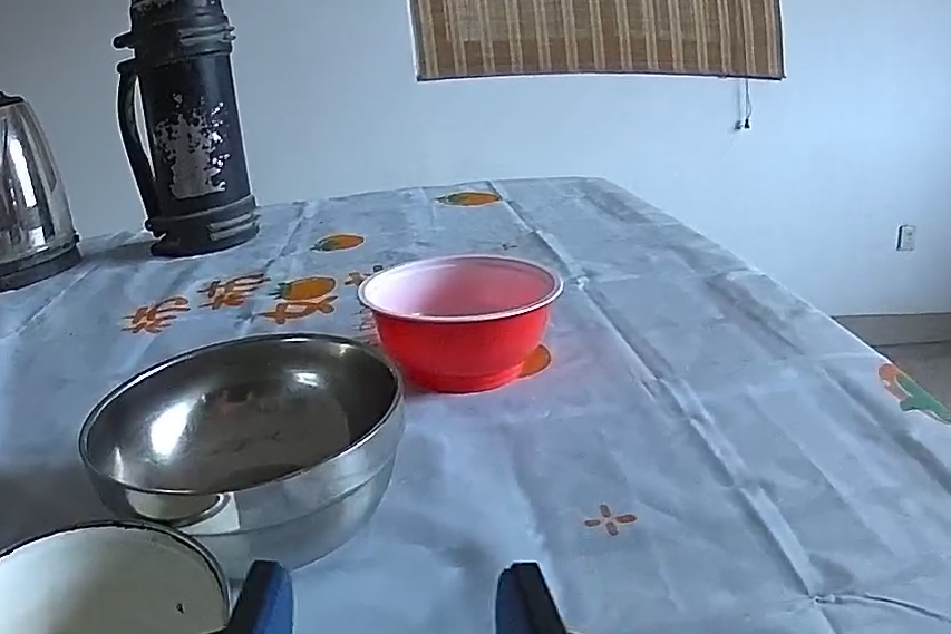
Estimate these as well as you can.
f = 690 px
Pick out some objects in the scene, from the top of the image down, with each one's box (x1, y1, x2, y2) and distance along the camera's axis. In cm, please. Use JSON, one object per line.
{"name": "red plastic bowl", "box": [359, 255, 563, 392], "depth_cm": 34.1}
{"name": "stainless steel bowl", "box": [79, 334, 404, 579], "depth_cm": 27.7}

